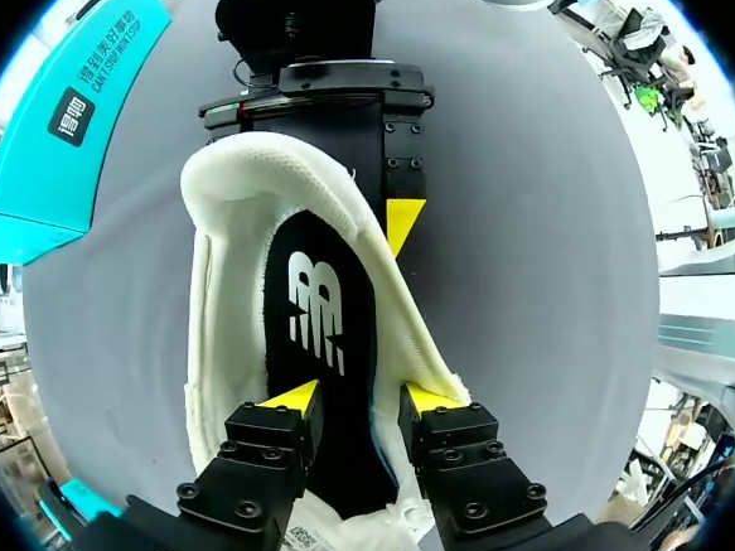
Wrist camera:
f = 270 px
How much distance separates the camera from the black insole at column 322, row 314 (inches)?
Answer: 4.9 in
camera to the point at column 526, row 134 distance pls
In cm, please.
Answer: 17.9 cm
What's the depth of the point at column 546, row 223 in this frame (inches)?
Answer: 6.9 in
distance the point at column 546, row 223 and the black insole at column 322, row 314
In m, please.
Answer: 0.182 m
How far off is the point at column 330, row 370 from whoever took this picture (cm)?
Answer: 12.5 cm
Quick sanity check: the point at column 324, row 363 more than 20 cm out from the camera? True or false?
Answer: false
